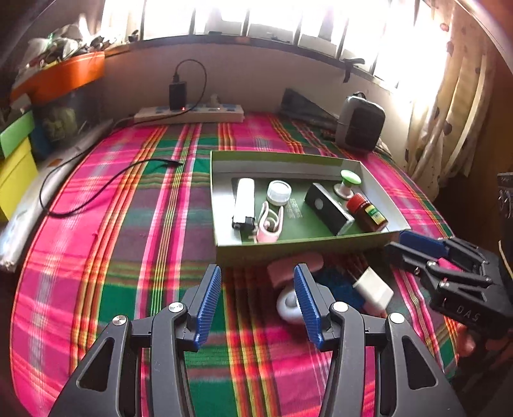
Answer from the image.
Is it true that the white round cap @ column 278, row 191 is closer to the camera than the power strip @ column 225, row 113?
Yes
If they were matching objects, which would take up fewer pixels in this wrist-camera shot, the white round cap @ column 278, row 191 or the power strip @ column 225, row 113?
The power strip
